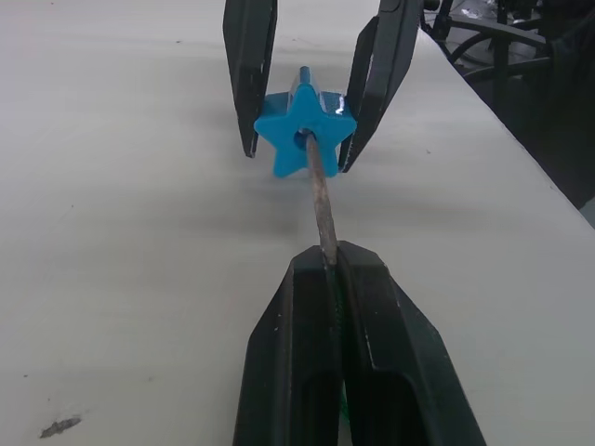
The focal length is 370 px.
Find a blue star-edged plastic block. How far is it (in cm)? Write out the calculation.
Pixel: (302, 111)
Opposite edges: (284, 177), (318, 91)
Apparent size = sqrt((318 - 284)^2 + (177 - 91)^2) = 92 px
True size: about 3.1 cm
Distance from the camera = focal length * true size / apparent size = 370 * 3.1 / 92 = 12.5 cm
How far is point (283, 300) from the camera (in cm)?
7.2
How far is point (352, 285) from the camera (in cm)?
7.1
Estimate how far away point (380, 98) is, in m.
0.117
